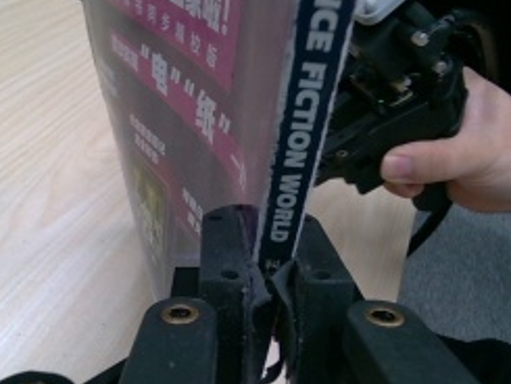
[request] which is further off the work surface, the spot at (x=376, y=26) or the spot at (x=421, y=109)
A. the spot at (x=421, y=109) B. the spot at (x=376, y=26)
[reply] B
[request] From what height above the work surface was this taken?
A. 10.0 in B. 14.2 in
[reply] A
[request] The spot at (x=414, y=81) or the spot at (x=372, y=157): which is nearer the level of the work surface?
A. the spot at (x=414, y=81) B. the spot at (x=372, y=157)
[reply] B
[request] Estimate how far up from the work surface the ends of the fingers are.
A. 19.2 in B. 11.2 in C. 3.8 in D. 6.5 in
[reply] D
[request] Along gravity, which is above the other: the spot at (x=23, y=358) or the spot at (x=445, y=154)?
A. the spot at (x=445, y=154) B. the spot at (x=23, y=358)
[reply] A
